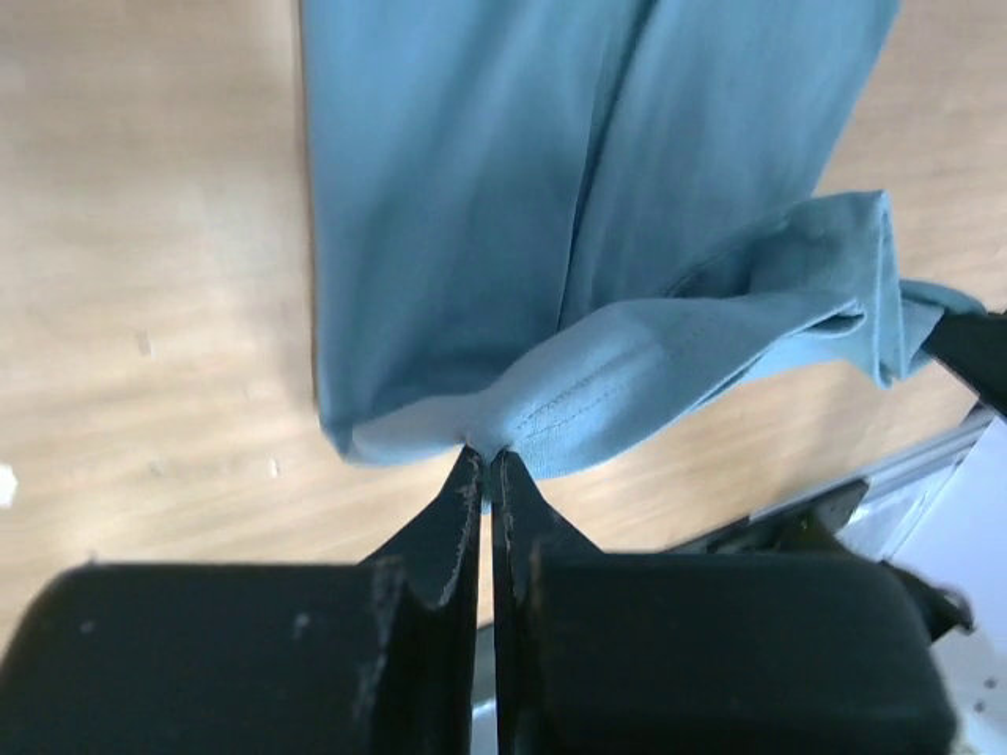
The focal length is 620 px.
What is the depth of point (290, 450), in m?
0.258
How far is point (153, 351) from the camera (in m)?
0.206
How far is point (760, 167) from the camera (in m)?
0.278
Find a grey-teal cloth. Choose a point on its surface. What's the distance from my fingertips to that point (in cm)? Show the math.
Where the fingertips would meet: at (491, 456), depth ≈ 14.9 cm
Grey-teal cloth: at (571, 235), depth ≈ 25.4 cm
Forward = object depth - fingertip depth = 25.4 - 14.9 = 10.5 cm
Right of the fingertips ≈ 3.1 cm
Down from the fingertips ≈ -7.8 cm
Distance = √(forward² + right² + down²) = √(10.5² + 3.1² + (-7.8)²) = 13.4 cm
